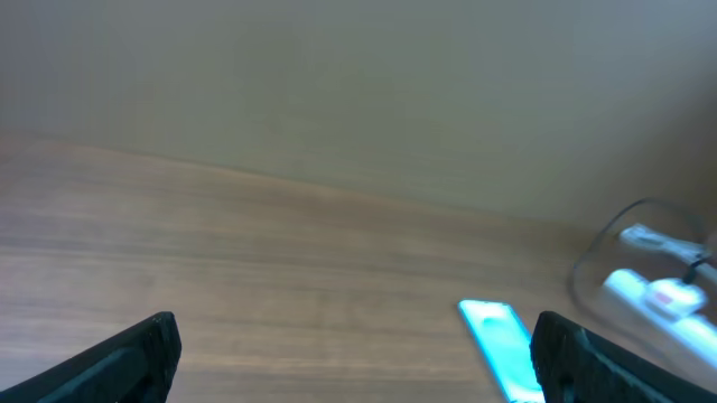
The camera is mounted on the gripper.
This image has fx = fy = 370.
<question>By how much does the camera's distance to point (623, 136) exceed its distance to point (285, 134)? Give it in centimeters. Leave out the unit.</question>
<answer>10.6</answer>
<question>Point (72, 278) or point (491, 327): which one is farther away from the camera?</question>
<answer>point (491, 327)</answer>
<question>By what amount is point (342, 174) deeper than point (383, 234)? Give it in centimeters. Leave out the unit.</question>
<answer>10.3</answer>
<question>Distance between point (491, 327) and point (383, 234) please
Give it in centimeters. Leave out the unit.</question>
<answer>20.2</answer>
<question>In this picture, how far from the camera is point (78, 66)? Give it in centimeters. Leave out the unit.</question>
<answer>50.6</answer>
